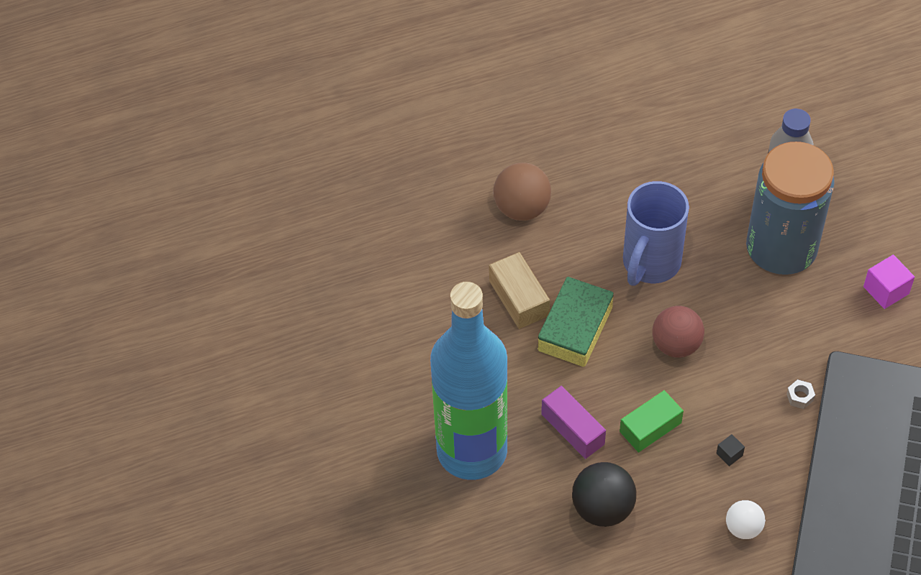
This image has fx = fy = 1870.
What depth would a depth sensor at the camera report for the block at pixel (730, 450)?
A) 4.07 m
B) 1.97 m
B)
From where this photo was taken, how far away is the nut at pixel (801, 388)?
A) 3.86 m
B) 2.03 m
B)
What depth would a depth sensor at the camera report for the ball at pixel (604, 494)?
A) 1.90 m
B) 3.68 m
A)
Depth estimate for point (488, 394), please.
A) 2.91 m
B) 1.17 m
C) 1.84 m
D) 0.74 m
C)
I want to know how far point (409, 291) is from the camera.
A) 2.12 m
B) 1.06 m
A)
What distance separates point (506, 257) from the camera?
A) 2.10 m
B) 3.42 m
A)
